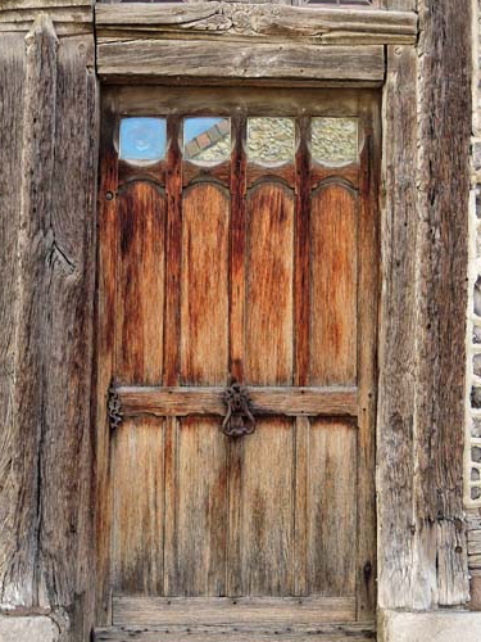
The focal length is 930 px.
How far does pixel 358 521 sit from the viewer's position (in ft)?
11.4

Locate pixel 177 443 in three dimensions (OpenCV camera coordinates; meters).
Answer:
(-0.23, 0.45, 3.43)

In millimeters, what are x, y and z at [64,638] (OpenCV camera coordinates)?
(-582, 1050, 3113)

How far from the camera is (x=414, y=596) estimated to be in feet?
10.6

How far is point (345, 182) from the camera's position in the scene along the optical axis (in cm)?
345

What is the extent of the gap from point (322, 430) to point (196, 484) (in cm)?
50

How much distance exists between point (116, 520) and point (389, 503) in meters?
0.99

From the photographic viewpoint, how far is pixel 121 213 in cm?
344

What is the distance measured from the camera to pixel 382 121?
335cm

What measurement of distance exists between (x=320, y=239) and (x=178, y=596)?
1408mm

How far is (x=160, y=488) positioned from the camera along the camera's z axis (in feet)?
11.3

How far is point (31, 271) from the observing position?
126 inches

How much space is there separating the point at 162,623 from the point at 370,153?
1881mm

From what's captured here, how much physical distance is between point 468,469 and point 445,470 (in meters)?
0.09

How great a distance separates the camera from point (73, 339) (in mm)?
3244

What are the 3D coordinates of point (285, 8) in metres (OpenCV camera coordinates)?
(0.16, -1.11, 3.27)

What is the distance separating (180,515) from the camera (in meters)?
3.45

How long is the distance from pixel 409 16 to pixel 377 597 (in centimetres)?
206
